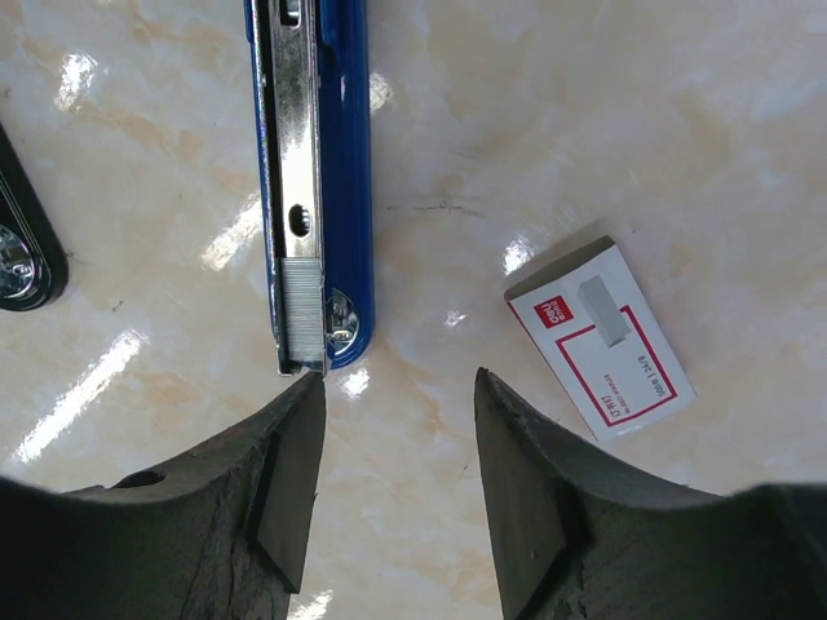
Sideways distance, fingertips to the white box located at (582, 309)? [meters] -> 0.060 to the right
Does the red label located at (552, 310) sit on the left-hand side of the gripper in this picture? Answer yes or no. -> No.
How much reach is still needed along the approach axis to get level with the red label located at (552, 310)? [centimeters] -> 2.9
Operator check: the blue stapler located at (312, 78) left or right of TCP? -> left
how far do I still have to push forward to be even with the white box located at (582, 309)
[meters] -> 0.028
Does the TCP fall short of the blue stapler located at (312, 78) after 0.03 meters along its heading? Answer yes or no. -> Yes.
